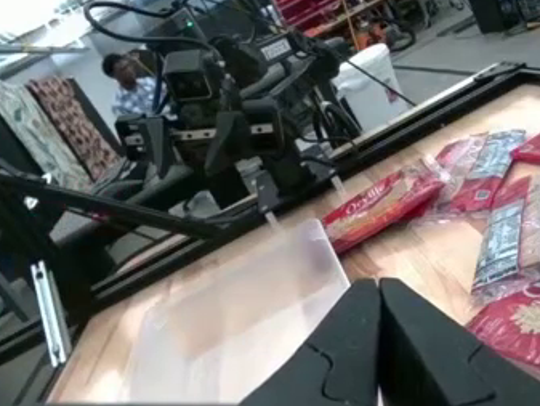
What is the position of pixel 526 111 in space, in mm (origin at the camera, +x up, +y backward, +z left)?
(117, -635, -329)

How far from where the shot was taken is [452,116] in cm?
75.9

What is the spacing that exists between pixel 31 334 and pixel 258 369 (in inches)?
17.61

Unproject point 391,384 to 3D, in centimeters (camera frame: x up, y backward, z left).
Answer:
(-3.1, -8.5, -2.1)

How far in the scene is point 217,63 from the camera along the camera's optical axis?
60.8 centimetres

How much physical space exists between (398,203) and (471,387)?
50.7 centimetres

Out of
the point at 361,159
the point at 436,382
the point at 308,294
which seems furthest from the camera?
the point at 361,159

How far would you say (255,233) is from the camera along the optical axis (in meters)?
0.743

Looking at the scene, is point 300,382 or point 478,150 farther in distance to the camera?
point 478,150

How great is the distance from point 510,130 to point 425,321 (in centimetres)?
57.6

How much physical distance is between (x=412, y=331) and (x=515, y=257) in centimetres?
30.5

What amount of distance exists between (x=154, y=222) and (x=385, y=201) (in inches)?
13.00

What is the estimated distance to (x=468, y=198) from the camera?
0.489 metres

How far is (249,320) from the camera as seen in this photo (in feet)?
1.662

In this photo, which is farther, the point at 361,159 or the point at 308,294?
the point at 361,159

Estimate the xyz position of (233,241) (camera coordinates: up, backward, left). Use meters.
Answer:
(-0.056, -0.758, 0.050)

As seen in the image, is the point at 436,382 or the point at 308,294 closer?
the point at 436,382

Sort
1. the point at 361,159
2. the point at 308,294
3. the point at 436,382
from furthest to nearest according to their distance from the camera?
1. the point at 361,159
2. the point at 308,294
3. the point at 436,382

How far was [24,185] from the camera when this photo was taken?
70.1 cm

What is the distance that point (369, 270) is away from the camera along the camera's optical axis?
0.486 metres

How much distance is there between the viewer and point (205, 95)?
59.5 cm

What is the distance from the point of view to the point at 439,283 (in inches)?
15.92

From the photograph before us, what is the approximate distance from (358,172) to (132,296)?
0.374 meters
